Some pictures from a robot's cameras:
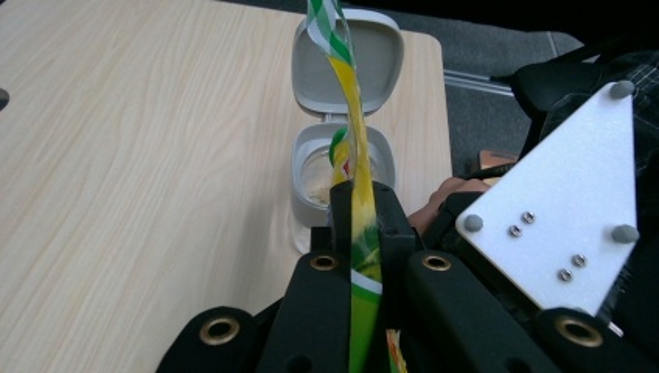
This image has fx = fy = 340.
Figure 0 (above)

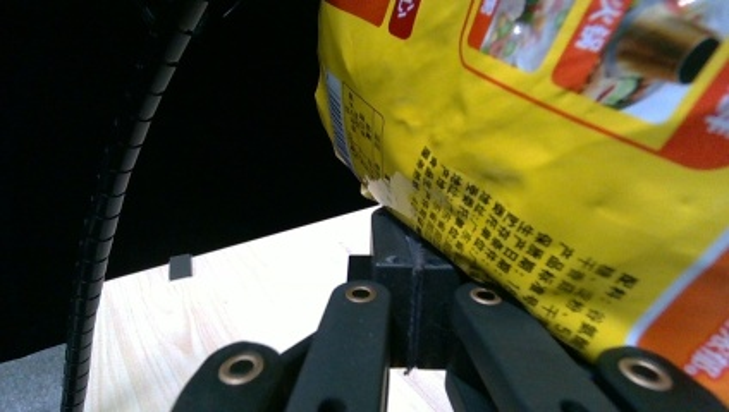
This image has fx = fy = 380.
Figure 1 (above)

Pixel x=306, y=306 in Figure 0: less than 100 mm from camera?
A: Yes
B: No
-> A
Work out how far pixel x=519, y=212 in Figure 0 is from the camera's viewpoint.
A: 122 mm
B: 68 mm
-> A
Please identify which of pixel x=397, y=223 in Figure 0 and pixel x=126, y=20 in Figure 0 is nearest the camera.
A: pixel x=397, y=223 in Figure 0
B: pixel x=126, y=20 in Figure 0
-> A
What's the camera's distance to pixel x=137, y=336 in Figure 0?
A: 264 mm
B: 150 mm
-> A
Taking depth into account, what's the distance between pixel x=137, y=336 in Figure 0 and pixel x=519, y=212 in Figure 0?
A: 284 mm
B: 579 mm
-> A
